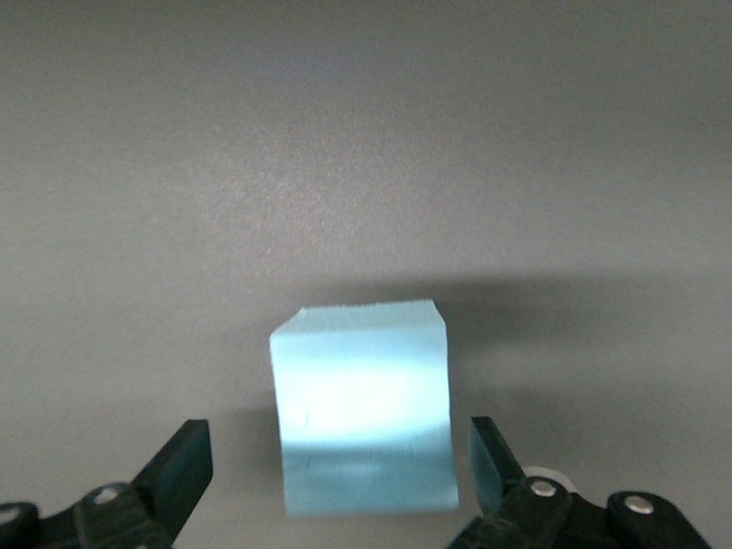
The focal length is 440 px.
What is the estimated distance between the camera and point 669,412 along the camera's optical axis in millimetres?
192

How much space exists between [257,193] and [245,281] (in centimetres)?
3.9

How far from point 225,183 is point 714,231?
0.211 metres

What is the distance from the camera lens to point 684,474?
7.63 inches

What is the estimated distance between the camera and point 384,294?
0.636 ft

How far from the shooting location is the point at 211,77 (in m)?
0.191

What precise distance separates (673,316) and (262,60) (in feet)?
0.685

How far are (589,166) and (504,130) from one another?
3.9 centimetres

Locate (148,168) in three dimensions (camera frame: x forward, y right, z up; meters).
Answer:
(0.194, -0.098, 0.049)

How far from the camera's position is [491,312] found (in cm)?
19.2

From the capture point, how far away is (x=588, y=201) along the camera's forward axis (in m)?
0.188

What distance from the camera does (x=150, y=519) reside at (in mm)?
89

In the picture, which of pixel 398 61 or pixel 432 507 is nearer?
pixel 432 507

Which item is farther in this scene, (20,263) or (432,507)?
(20,263)

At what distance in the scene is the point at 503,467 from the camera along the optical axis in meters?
0.117

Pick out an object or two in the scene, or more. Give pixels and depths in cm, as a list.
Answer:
- blue block [364, 408]: 13.5 cm

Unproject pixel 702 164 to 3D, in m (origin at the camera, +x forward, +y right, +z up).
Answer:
(0.186, 0.141, 0.049)

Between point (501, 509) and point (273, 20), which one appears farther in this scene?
point (273, 20)
